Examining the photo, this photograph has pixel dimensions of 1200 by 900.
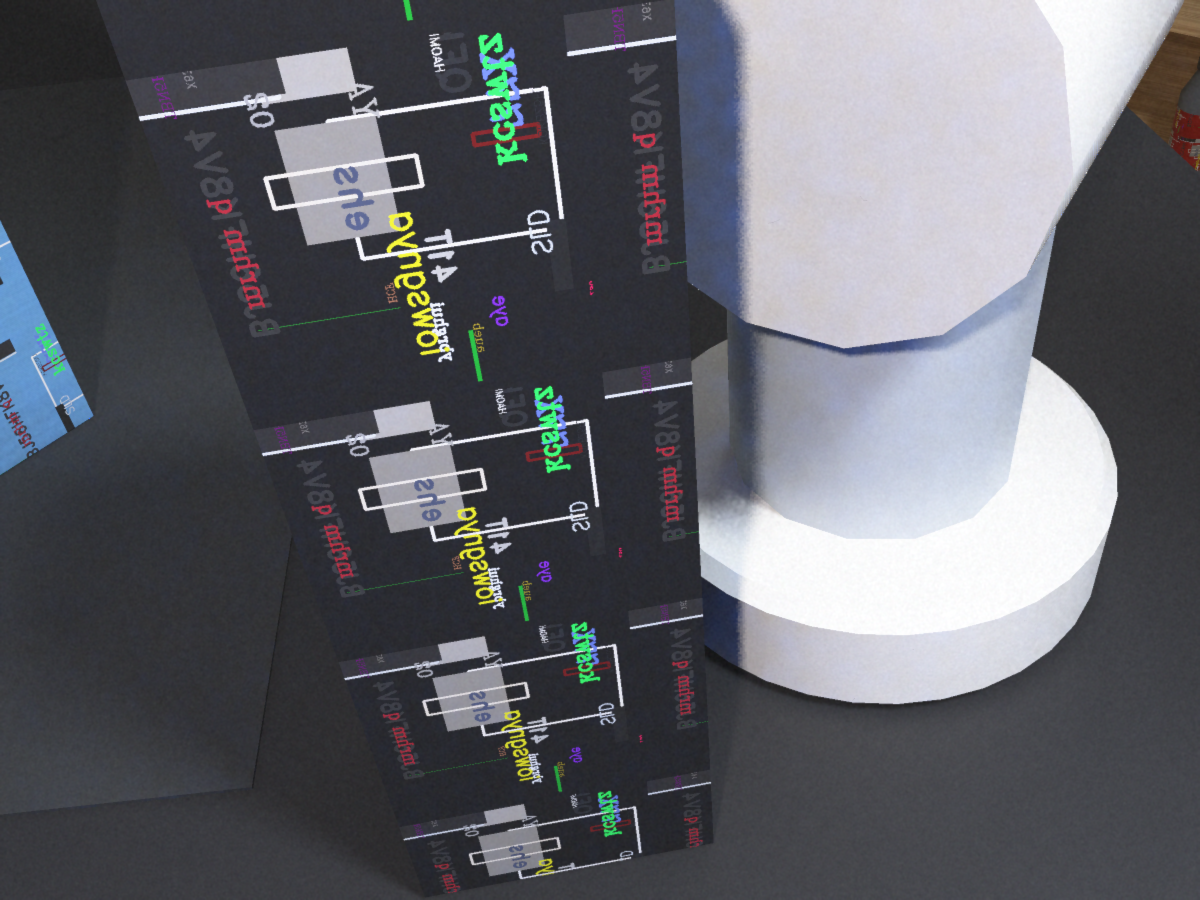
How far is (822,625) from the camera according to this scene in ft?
0.969

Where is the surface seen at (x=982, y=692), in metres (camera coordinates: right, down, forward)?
(0.097, 0.061, 0.315)

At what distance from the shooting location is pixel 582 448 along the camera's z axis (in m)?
0.202

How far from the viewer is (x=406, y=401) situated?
7.47 inches

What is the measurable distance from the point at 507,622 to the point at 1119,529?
0.205 m

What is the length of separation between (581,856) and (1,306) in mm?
248

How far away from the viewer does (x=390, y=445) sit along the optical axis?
0.195 meters

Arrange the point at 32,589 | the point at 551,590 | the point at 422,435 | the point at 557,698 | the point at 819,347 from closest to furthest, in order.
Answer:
the point at 422,435
the point at 551,590
the point at 557,698
the point at 819,347
the point at 32,589

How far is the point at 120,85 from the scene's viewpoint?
62.3 centimetres

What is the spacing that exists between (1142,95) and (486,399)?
1920mm

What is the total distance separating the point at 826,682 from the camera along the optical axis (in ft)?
1.013

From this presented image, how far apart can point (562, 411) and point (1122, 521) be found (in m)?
0.222

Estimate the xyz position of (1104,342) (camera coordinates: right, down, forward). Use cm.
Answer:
(16.7, -3.6, 41.2)

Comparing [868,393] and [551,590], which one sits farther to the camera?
[868,393]

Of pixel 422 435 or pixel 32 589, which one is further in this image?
pixel 32 589

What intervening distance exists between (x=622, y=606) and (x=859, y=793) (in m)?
0.104

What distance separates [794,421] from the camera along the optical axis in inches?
11.56

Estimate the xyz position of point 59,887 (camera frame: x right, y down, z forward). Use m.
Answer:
(-0.129, 0.104, 0.297)

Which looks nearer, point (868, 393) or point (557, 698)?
point (557, 698)

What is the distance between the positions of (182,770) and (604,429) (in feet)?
0.591

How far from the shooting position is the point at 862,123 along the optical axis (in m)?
0.217

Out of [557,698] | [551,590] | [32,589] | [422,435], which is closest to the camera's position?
[422,435]

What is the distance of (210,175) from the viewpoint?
16.0 centimetres
